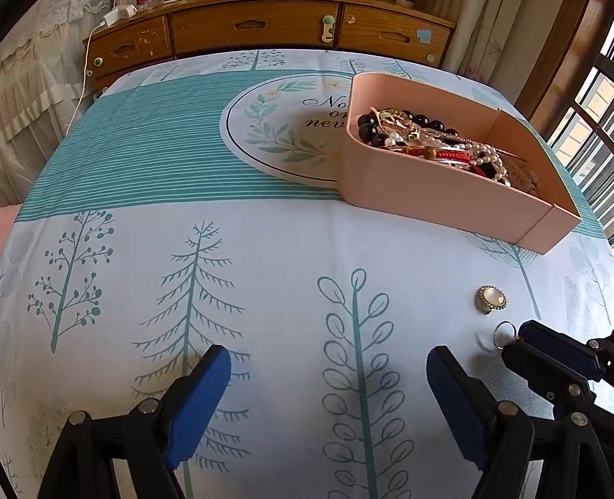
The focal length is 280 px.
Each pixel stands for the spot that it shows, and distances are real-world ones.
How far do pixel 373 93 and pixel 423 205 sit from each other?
0.403 ft

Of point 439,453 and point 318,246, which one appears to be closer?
point 439,453

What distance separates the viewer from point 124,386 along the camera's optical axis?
0.351ft

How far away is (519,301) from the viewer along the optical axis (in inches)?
5.60

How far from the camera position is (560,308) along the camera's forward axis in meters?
0.140

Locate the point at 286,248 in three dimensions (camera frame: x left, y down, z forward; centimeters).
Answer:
(1.1, -0.1, 15.4)

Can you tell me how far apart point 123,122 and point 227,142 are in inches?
5.98

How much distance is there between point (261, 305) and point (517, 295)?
0.529ft

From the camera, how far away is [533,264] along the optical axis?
159 mm

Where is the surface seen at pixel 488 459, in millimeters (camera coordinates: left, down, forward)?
(-48, 55, 47)

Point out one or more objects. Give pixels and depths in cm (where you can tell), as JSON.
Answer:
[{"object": "table", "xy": [145, 249], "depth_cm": 15.0}, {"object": "round pale-stone ring", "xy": [492, 299]}, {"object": "red charm", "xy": [505, 331], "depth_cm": 13.1}, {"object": "pink open box", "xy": [441, 195], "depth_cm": 14.9}]

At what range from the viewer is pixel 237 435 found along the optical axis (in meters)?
0.101

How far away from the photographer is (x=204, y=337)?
125 mm

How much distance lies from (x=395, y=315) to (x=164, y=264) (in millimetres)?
130

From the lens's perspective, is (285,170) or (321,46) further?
(321,46)

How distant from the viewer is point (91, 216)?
16.4cm

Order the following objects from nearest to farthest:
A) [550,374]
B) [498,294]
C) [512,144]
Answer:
1. [550,374]
2. [498,294]
3. [512,144]

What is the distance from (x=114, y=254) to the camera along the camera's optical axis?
0.148 meters
